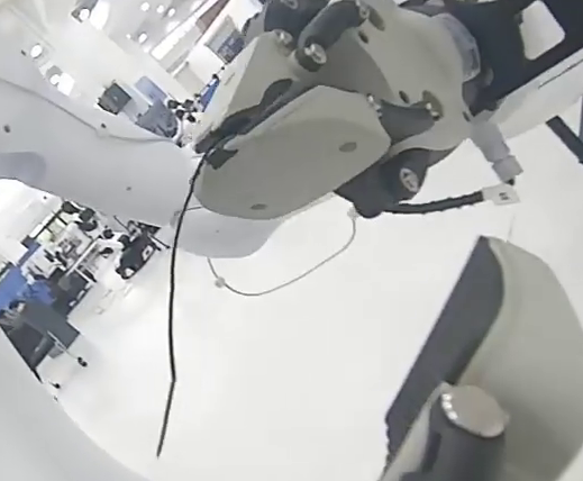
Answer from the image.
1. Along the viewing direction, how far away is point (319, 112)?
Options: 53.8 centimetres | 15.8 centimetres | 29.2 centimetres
15.8 centimetres
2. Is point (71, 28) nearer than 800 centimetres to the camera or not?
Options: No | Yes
Yes
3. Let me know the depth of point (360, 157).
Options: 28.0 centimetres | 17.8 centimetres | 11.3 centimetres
17.8 centimetres
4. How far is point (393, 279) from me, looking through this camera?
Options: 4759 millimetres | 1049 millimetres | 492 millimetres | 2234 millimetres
2234 millimetres
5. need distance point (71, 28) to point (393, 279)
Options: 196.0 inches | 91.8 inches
196.0 inches
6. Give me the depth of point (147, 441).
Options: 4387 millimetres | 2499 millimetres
2499 millimetres
